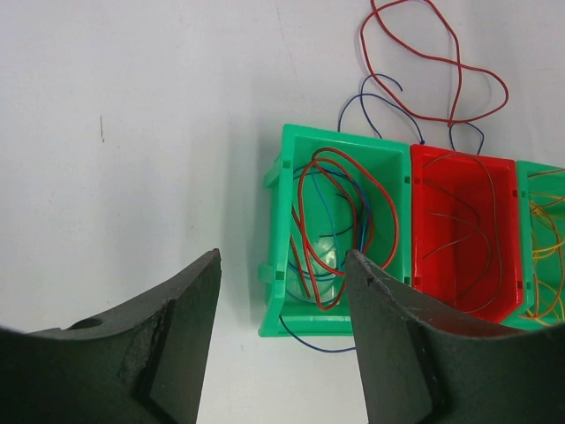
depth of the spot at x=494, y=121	446 mm
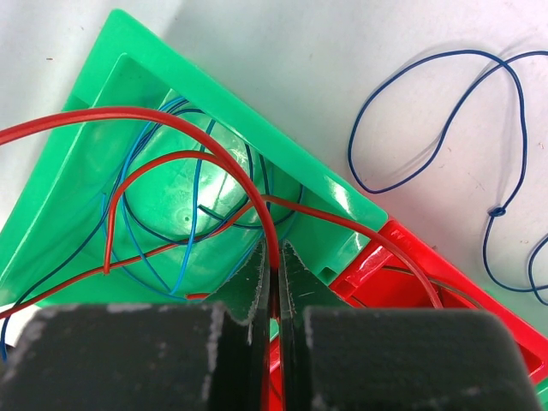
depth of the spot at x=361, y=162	201 mm
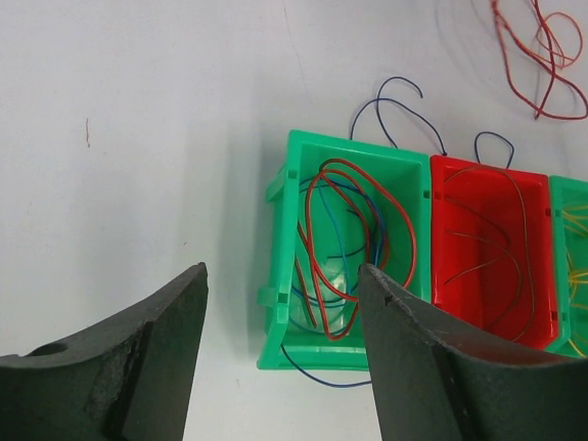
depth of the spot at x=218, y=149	361 mm
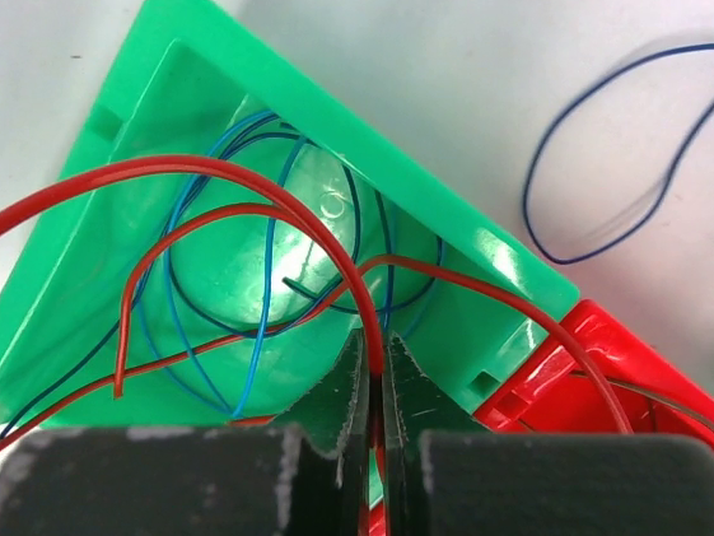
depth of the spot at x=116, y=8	176 mm
